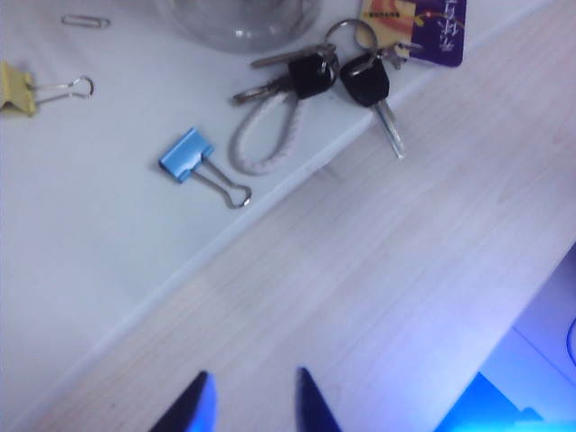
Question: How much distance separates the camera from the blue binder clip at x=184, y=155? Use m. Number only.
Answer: 0.211

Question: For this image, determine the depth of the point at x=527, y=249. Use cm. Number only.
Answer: 28.5

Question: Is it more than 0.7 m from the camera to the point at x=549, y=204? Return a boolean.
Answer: false

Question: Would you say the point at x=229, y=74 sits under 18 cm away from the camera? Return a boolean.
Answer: false

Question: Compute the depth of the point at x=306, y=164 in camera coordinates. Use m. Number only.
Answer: 0.225

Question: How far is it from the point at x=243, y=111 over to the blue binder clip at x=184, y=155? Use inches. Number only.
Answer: 1.8

